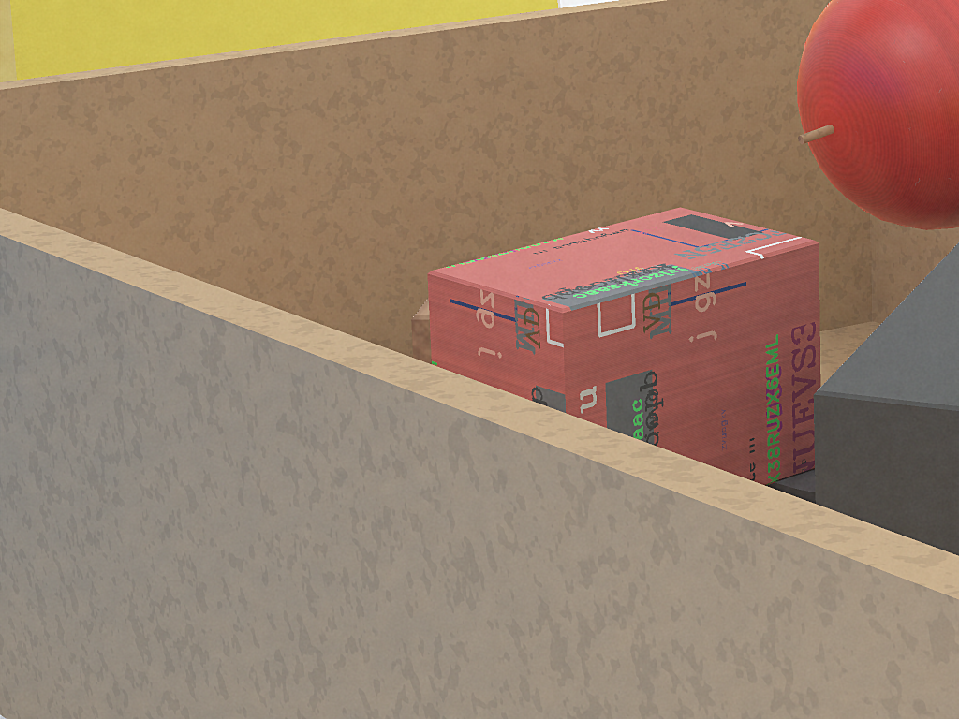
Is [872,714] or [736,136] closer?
[872,714]

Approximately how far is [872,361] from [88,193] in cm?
29.3

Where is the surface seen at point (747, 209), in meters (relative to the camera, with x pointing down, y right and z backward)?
(-0.049, 0.087, -1.086)

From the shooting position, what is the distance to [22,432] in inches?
29.48

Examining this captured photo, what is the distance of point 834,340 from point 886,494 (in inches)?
14.05

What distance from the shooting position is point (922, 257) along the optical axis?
109.1 cm

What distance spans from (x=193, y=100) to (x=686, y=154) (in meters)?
0.18

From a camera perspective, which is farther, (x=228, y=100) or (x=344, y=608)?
(x=228, y=100)

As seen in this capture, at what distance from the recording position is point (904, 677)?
1.550 ft

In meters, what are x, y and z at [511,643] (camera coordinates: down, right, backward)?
(0.048, 0.006, -0.570)

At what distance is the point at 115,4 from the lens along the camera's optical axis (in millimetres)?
1864

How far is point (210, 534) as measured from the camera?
670 millimetres

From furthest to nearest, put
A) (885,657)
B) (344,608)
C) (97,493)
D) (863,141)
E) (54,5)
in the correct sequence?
1. (54,5)
2. (863,141)
3. (97,493)
4. (344,608)
5. (885,657)

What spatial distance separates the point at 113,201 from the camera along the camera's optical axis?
0.97 metres

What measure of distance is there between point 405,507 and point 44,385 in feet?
0.53

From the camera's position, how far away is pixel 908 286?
1.10 meters

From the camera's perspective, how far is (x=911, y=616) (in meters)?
0.47
